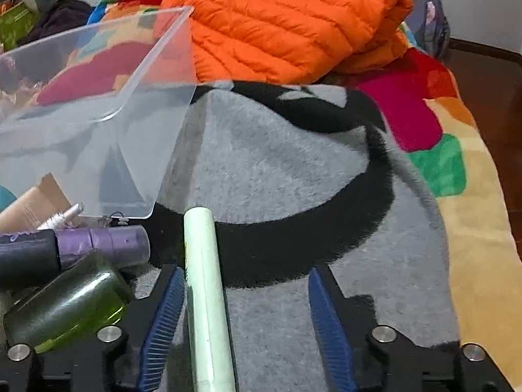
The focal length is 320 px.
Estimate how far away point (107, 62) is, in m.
0.252
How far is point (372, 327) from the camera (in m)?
0.076
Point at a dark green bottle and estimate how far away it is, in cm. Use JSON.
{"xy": [71, 307], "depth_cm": 10.0}
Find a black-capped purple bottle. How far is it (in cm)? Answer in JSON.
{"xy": [56, 253], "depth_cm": 11.9}
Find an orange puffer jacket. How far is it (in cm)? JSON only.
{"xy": [291, 15], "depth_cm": 40.8}
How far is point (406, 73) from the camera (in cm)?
46.7
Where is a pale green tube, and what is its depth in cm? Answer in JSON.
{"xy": [209, 327], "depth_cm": 11.7}
